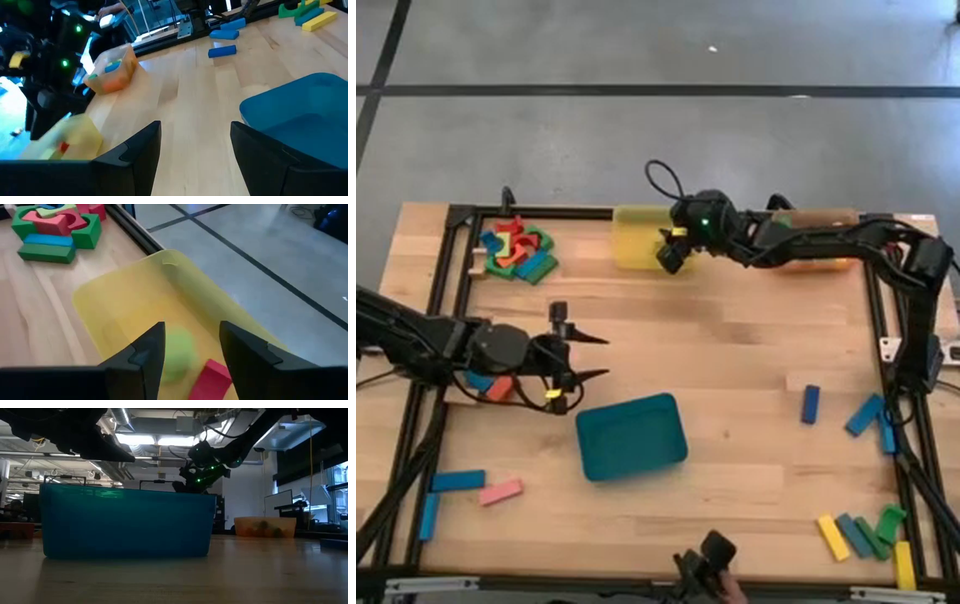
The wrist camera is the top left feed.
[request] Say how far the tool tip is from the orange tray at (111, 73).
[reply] About 0.438 m
